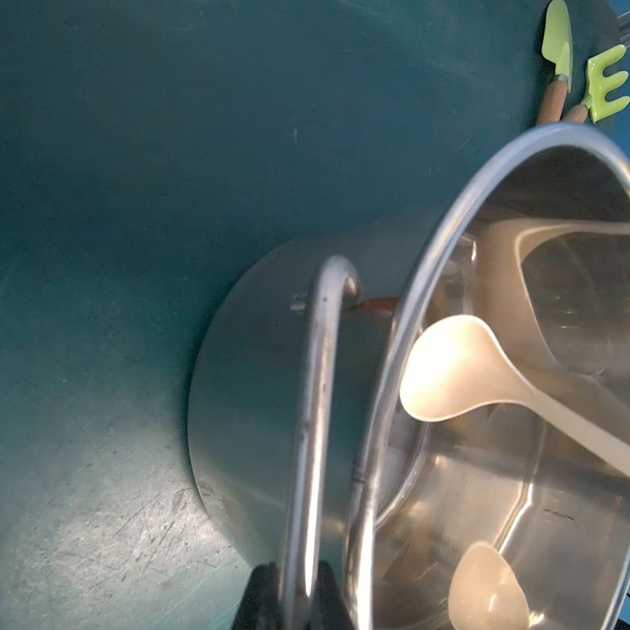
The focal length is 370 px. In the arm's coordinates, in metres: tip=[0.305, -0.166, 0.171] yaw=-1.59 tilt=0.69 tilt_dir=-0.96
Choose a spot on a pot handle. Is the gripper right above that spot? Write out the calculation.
Pot handle: at (314, 390)
Where the gripper would land: (157, 411)
Offset right in the picture: about -0.002 m
Offset up in the picture: about 0.040 m
Picture right, in the arm's axes = (cos(yaw), sin(yaw)) = (cos(-1.59), sin(-1.59)) = (-0.019, -1.000)
Picture up, in the arm's axes = (-sin(yaw), cos(yaw)) = (1.000, -0.019)
Move = offset right * picture right + offset up * picture up = -0.002 * (-0.019, -1.000) + 0.040 * (1.000, -0.019) = (0.040, 0.001) m
Target = tip + move = (0.305, -0.166) + (0.040, 0.001) = (0.345, -0.165) m
Distance to move = sqrt(0.040^2 + 0.001^2) = 0.040 m
Lined up (within 0.02 m)? 0.040 >= 0.02, so no
